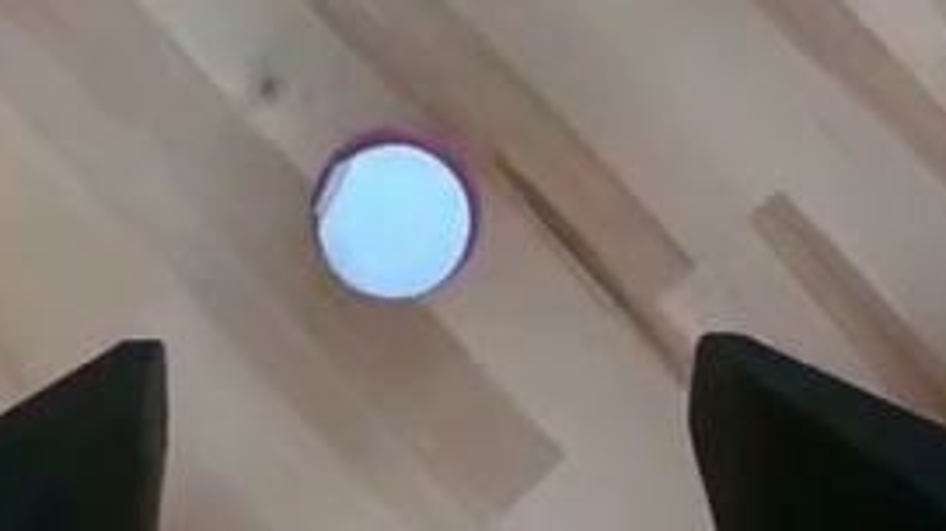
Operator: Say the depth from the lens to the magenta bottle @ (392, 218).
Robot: 7.8 in
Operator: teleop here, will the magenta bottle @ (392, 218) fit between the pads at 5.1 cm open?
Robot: yes
